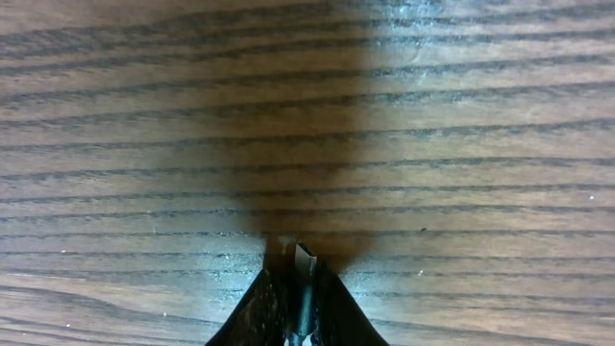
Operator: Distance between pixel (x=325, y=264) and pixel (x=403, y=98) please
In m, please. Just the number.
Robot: 0.052
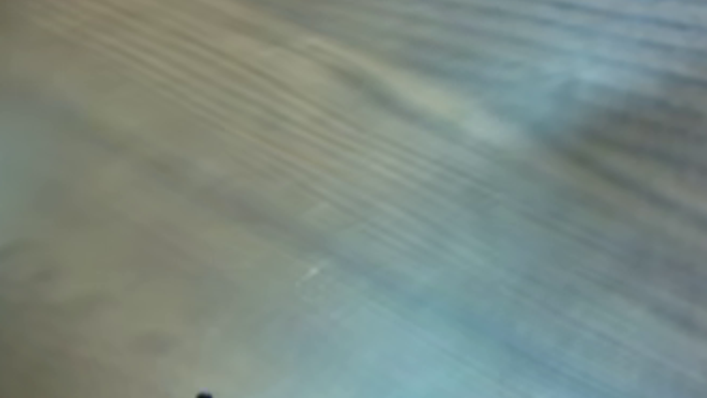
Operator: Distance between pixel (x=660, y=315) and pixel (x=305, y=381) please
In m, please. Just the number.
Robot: 0.137
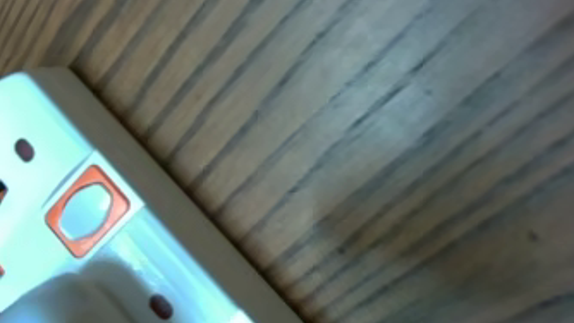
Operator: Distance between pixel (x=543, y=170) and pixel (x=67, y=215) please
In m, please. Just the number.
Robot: 0.109
